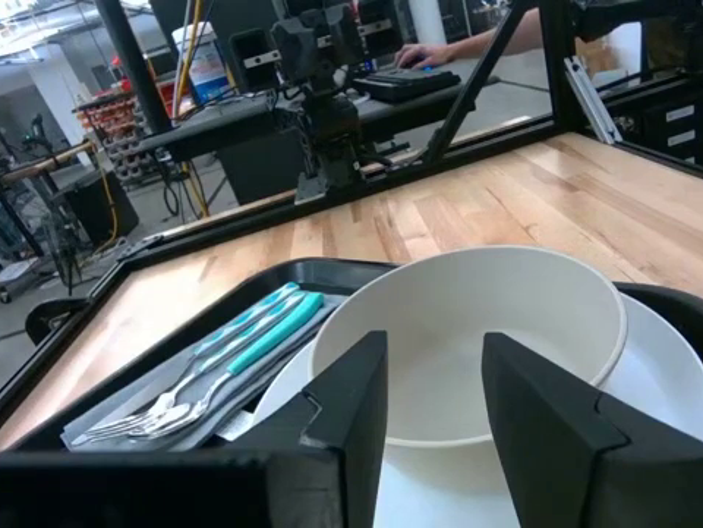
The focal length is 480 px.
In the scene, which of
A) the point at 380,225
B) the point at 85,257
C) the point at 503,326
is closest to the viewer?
the point at 503,326

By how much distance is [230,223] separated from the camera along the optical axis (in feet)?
2.553

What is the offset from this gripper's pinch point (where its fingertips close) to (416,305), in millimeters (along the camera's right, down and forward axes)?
(27, 9, 222)

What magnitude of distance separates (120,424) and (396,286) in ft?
0.800

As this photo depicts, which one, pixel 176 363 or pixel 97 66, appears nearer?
pixel 176 363

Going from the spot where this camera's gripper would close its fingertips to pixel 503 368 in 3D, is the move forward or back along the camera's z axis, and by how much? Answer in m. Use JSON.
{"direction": "back", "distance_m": 0.020}

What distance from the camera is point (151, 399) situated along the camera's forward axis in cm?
41.1

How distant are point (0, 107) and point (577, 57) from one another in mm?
4561

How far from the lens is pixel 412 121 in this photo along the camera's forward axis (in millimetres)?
958

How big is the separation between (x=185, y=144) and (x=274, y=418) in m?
1.086

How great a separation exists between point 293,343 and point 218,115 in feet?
2.710

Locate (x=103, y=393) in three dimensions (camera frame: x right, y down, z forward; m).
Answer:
(-0.216, 0.114, 0.432)

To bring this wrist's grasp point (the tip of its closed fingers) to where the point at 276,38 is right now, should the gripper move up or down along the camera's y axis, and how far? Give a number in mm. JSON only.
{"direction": "up", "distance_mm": 265}

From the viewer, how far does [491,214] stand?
1.747 feet

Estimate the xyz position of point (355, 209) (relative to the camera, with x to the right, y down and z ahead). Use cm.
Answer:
(0.7, -8.0, 69.6)

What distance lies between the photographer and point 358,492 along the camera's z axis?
0.223 ft

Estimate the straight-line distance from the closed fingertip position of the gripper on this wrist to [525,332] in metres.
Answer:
0.218

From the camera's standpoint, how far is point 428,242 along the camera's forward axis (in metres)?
0.519

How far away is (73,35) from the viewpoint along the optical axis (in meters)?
4.330

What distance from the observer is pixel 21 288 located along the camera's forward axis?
3633 mm

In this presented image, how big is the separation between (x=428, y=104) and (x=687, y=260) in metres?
0.688

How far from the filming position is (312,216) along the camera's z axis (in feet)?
2.394

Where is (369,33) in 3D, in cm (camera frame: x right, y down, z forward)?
(2.2, -26.5, 54.6)

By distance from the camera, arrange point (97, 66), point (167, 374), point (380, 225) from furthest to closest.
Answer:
point (97, 66)
point (380, 225)
point (167, 374)

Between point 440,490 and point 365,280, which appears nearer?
point 440,490

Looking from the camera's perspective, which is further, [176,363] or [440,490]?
[176,363]

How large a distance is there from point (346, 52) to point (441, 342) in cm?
34.2
